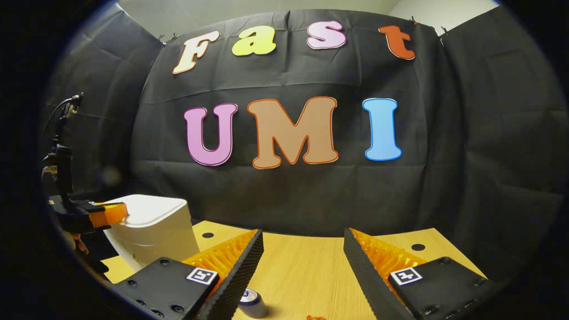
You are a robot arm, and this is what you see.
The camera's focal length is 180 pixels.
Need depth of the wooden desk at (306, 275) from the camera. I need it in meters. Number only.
0.408

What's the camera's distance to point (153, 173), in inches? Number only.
30.2

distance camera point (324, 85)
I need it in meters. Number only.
0.660

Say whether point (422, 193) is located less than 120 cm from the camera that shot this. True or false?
true

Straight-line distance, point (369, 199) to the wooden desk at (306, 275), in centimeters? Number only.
40.8

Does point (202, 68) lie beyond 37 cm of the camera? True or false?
true

